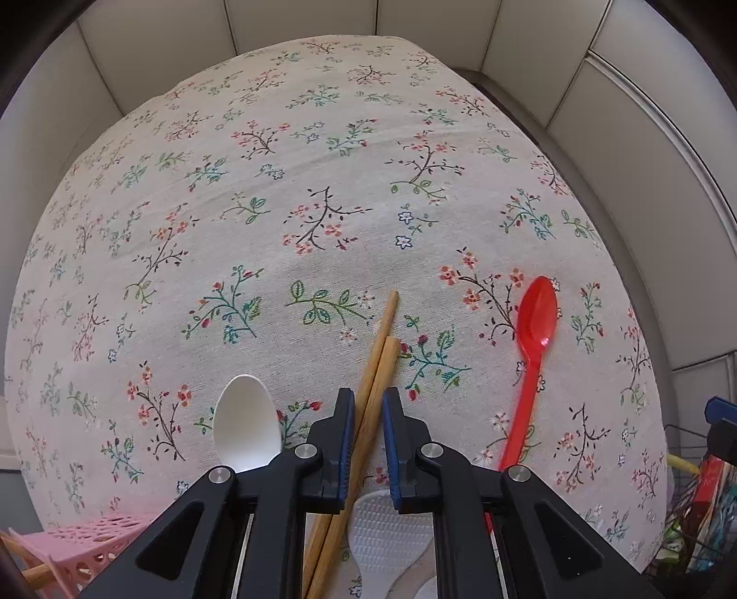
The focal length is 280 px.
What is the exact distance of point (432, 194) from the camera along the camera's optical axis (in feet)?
0.559

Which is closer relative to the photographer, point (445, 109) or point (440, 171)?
point (440, 171)

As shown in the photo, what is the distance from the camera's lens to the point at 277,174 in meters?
0.175

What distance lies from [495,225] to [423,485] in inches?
6.30

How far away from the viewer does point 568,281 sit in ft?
0.513

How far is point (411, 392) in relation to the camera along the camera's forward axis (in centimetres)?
13.6

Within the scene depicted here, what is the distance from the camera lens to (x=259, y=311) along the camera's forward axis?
0.144m

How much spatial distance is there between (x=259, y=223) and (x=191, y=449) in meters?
0.141

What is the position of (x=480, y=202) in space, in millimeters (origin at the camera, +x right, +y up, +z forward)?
(75, 82, 170)

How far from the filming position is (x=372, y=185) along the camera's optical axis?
0.564 feet

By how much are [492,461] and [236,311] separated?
0.160 m

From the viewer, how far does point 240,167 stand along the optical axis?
0.178 meters

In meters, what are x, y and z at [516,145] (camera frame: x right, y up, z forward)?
(0.132, 0.161, 0.194)

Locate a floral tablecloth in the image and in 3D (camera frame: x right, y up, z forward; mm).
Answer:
(323, 138), at (-37, 145, 186)

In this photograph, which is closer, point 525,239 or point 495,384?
point 495,384

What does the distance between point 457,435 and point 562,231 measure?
0.163 m

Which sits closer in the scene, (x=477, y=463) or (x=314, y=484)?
(x=314, y=484)

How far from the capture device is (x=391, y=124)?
0.193 metres
